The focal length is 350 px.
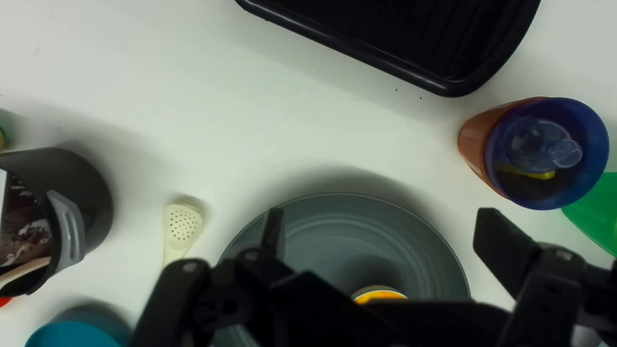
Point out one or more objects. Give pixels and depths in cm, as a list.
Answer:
- bowl [373, 287]: 34.3 cm
- plate [337, 236]: 34.9 cm

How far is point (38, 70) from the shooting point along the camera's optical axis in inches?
13.02

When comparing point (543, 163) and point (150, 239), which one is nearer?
point (543, 163)

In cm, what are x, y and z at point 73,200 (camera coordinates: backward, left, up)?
(-28.8, 19.3, -2.2)

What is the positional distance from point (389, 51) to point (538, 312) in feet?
0.90

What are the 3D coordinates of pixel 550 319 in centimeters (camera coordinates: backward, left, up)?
(-8.0, -5.4, -3.3)

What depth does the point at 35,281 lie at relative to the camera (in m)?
0.28

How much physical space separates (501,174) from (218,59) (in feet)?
0.83

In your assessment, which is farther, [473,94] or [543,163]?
[473,94]

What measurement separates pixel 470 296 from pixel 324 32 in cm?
27.2

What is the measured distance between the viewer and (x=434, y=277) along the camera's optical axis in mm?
352

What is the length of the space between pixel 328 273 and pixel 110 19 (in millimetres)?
316

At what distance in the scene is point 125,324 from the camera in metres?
0.38

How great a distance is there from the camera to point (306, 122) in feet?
1.09

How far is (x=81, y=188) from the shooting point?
305 mm

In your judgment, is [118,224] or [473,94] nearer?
[473,94]

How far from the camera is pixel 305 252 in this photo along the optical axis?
355 mm

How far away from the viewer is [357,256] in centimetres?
35.6
